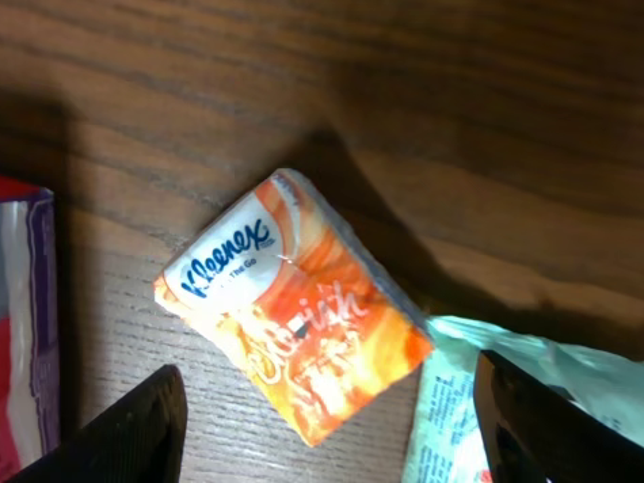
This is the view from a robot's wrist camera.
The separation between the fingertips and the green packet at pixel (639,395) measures 10cm.
